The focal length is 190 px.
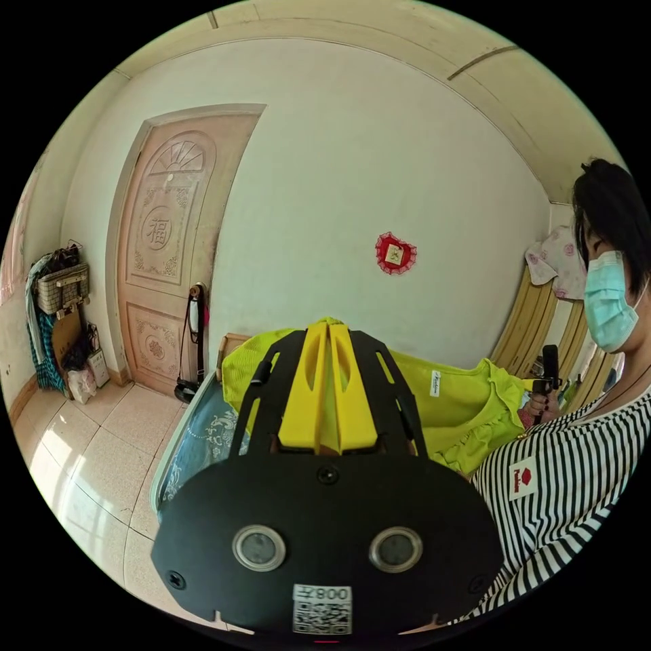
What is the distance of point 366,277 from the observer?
1207 mm

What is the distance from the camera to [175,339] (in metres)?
1.282

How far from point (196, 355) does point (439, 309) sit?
1.946 m

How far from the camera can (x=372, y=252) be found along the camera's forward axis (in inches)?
45.31

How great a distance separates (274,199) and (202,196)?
541 mm

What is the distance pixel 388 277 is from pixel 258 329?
37.71 inches

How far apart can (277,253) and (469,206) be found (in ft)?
4.825

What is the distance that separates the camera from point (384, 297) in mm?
1263

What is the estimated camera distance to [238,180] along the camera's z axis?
2.944 ft

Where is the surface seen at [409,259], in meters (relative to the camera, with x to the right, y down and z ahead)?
(0.544, -0.486, 1.183)

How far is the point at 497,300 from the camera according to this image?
4.390 feet

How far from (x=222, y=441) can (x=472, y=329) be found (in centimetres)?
205.7

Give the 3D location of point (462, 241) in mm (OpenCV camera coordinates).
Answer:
(1002, -676, 1136)

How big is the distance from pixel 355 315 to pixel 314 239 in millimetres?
566

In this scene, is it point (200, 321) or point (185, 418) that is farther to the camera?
point (200, 321)

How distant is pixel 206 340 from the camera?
125.8 cm

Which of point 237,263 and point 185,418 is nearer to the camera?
point 185,418

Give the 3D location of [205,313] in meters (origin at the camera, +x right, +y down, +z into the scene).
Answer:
(-0.900, -0.123, 1.203)

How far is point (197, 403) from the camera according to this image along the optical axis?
37.63 inches

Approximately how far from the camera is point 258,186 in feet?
3.061
